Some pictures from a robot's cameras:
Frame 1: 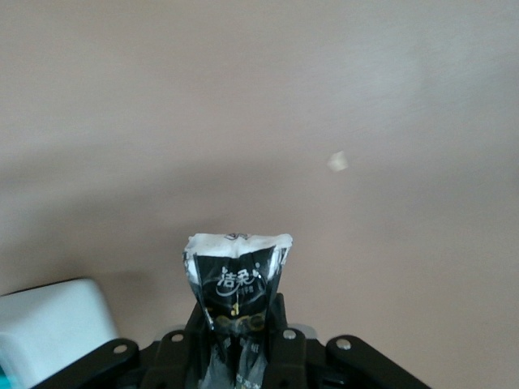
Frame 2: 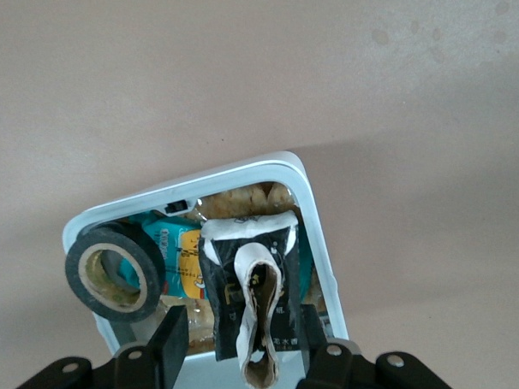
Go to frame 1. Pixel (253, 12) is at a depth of twenty-nine centimetres.
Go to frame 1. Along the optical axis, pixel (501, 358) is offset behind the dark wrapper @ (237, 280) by twenty-two centimetres.
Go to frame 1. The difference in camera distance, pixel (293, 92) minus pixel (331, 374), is twenty centimetres.
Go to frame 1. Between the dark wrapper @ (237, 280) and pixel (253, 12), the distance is twenty-seven centimetres.
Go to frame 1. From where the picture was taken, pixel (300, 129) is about thirty-one centimetres away.
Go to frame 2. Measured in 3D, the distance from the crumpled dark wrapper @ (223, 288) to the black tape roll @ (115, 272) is seven centimetres.
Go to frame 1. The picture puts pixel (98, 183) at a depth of thirty-three centimetres.
